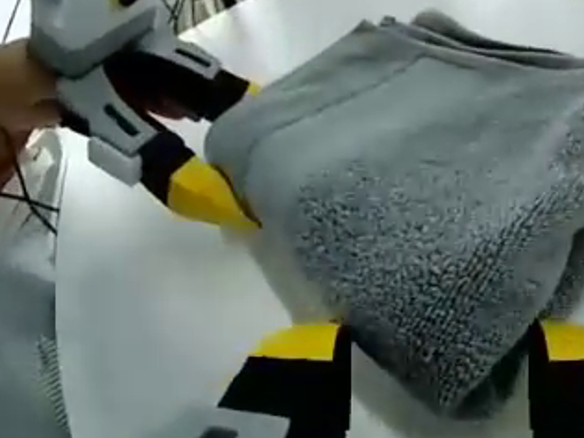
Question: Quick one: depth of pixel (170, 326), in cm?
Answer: 19.4 cm

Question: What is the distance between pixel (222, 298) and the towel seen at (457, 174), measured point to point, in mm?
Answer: 127 mm

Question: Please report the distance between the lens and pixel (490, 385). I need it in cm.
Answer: 11.1 cm

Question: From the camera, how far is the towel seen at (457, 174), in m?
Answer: 0.121 m

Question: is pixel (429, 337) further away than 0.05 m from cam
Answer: Yes

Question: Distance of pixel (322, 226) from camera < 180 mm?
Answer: Yes

